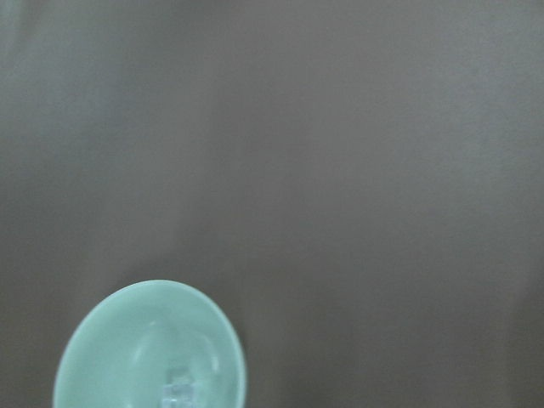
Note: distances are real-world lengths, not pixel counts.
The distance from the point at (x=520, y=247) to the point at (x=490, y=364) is 3.4 inches.
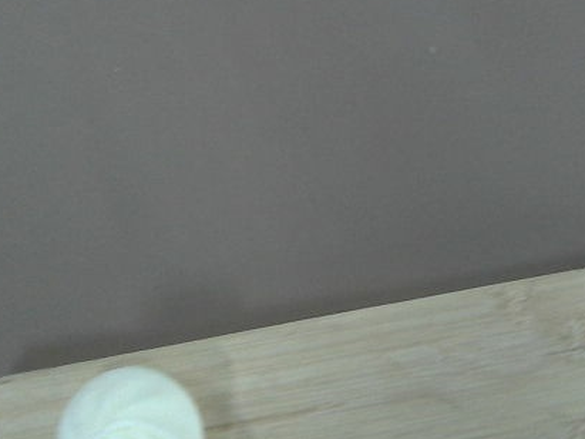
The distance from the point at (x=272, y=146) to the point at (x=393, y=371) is 4.8 inches.
